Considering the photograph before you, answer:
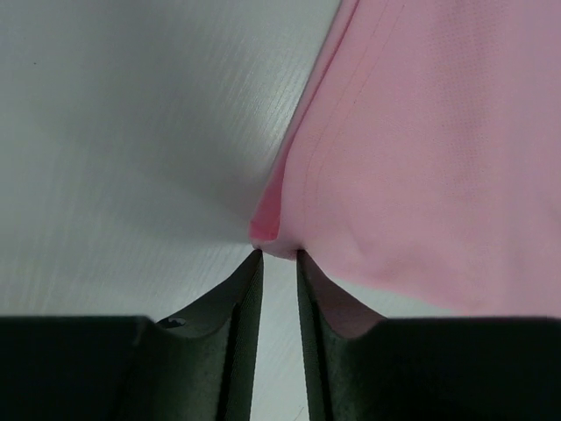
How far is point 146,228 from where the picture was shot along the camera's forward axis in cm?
14.3

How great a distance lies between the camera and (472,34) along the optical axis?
128 mm

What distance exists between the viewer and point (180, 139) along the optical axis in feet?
0.423

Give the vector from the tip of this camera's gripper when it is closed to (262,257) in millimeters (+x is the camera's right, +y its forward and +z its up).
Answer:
(-7, 3, -1)

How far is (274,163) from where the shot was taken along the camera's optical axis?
139mm

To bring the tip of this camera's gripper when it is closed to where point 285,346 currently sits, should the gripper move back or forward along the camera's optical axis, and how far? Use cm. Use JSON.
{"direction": "forward", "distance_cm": 4.1}

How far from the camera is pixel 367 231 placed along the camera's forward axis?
0.532 feet

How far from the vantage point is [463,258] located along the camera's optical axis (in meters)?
0.181

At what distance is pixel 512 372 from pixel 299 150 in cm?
11.7

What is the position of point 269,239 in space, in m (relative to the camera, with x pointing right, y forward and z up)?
(-0.006, 0.154, -0.010)

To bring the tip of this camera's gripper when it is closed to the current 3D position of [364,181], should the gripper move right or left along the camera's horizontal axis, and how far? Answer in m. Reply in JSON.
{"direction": "right", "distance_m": 0.037}

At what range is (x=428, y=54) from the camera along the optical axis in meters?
0.129

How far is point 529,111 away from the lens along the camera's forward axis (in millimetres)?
146

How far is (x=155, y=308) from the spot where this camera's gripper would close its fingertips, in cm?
6.6

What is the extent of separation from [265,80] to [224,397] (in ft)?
0.335

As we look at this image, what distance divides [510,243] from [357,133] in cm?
11.1

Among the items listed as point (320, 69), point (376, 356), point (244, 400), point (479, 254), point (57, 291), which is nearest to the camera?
point (376, 356)

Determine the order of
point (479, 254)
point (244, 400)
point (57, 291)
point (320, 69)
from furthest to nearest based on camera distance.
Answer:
point (479, 254), point (57, 291), point (320, 69), point (244, 400)

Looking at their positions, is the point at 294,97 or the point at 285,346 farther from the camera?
the point at 285,346

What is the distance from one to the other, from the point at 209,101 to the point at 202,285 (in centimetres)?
8.4

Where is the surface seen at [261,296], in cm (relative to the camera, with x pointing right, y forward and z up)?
(-1.0, 16.5, -3.9)

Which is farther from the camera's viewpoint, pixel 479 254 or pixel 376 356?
pixel 479 254

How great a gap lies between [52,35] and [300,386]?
20.7cm

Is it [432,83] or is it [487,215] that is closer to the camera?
[432,83]

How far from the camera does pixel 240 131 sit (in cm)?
13.1

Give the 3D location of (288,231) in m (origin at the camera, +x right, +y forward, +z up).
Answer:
(0.003, 0.154, -0.007)

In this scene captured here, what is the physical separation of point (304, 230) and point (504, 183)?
9.8 centimetres
